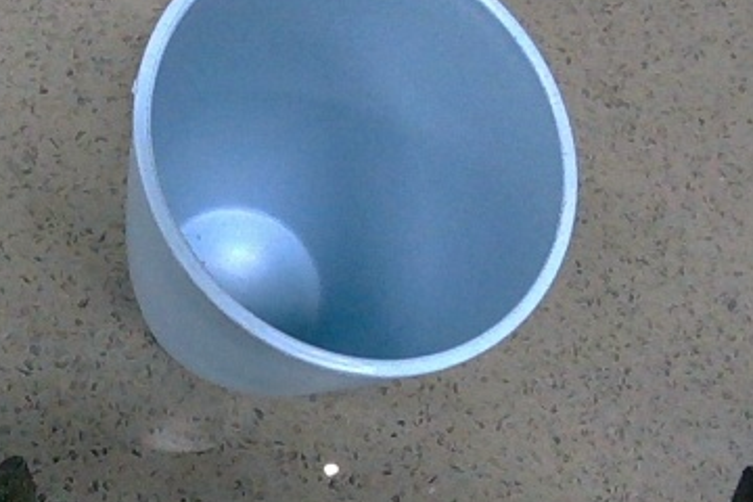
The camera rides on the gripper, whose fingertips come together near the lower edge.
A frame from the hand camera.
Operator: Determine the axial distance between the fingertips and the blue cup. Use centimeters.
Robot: 12.2 cm
